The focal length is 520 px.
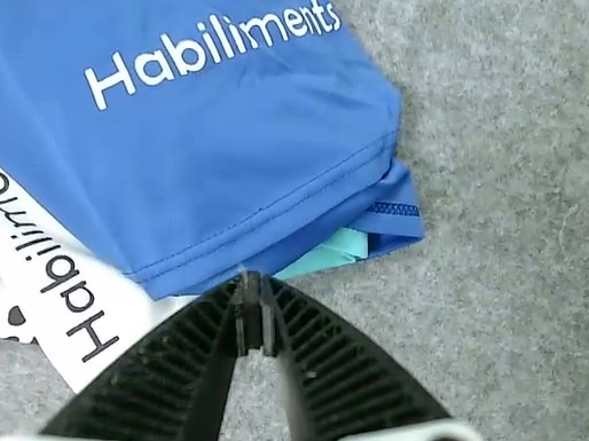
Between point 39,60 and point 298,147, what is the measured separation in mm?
115

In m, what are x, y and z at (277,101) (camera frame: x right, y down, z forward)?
(-0.007, -0.052, 0.228)

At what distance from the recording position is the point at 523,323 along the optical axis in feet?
0.970

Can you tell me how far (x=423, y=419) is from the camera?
0.084 meters

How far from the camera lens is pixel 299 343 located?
0.354 feet

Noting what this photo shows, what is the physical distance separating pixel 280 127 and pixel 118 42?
75 mm

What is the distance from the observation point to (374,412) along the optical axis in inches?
3.42

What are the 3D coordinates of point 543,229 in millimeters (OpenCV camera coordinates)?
(136, 5, 292)

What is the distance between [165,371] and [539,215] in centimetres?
25.3

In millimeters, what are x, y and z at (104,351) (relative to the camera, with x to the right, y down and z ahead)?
(-87, 60, 239)

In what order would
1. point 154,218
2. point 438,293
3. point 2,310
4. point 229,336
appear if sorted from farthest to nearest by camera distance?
point 438,293 → point 2,310 → point 154,218 → point 229,336

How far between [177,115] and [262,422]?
181mm

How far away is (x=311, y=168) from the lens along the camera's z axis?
0.227 metres

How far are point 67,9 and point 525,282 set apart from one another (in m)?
0.266

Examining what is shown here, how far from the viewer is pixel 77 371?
23.6 cm

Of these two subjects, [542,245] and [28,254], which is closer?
[28,254]

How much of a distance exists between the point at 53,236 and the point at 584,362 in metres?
0.289

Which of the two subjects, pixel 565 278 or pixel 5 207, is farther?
pixel 565 278

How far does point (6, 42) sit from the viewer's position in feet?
0.713

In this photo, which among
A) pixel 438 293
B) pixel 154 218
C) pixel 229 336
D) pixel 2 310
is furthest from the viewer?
pixel 438 293

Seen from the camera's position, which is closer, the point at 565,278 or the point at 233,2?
the point at 233,2

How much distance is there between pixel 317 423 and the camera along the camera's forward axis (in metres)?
0.085

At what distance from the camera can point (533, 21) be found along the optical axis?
11.13 inches
